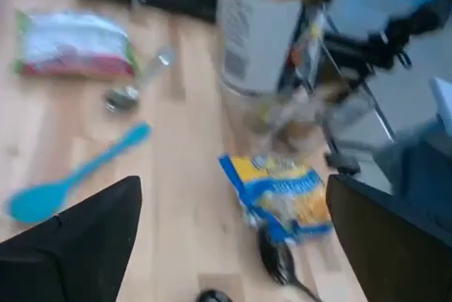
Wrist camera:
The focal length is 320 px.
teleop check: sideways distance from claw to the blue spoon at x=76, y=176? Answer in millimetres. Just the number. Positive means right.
-146
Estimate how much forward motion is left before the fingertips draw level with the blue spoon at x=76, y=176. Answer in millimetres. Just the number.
190
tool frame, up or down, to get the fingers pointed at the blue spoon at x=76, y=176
down
